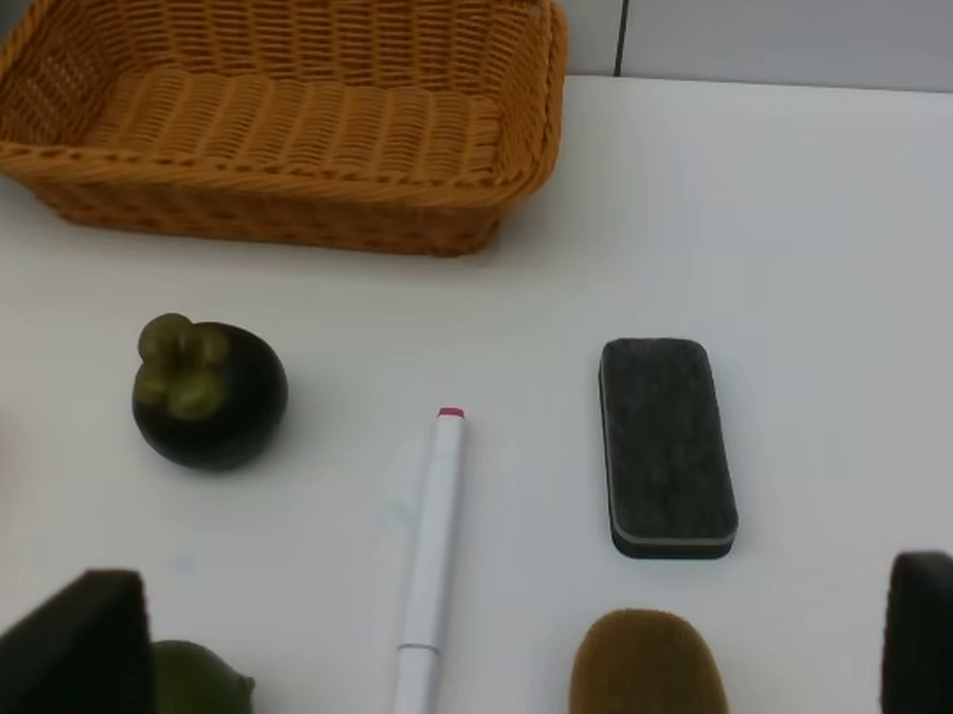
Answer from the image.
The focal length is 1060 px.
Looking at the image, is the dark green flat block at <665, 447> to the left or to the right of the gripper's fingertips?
Right
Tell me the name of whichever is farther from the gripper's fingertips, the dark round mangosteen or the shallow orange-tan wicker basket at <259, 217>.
The shallow orange-tan wicker basket
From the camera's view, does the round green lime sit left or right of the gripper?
Left
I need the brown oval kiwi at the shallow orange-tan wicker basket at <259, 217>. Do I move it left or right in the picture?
Left
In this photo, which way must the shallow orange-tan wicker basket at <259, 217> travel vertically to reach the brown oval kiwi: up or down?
Down
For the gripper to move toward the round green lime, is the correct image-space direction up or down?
Down
